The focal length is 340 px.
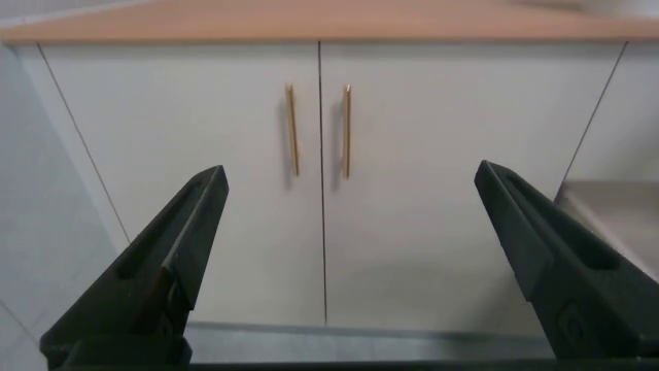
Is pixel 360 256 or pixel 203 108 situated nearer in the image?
pixel 203 108

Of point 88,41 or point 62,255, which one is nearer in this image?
point 88,41

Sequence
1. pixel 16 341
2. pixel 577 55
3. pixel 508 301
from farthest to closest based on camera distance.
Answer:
pixel 508 301 → pixel 16 341 → pixel 577 55

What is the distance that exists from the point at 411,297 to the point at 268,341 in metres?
0.414

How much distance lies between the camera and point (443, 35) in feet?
1.398

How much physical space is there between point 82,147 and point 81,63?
0.493 ft

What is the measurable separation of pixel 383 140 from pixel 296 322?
0.519m

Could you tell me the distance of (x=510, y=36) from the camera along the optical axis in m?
0.423

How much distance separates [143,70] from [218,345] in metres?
0.715

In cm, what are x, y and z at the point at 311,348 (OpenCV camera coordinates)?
(-4.0, 41.7, 88.4)

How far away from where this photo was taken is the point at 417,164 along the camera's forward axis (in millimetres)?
547

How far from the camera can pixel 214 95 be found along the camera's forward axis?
19.56 inches

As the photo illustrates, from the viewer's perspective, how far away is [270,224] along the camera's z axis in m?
0.637

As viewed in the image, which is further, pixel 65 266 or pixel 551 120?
pixel 65 266

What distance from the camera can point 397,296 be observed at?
0.743 m

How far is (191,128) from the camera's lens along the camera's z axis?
0.530 m

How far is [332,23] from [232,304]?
25.15 inches

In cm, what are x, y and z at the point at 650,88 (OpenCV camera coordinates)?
(45.3, -14.4, 46.2)

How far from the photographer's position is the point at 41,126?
1.725 feet

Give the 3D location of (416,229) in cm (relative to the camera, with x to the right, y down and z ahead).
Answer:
(16.8, 7.2, 62.7)

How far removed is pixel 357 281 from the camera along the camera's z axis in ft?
2.361

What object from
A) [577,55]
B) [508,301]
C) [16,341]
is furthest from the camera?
[508,301]

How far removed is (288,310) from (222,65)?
1.848 feet
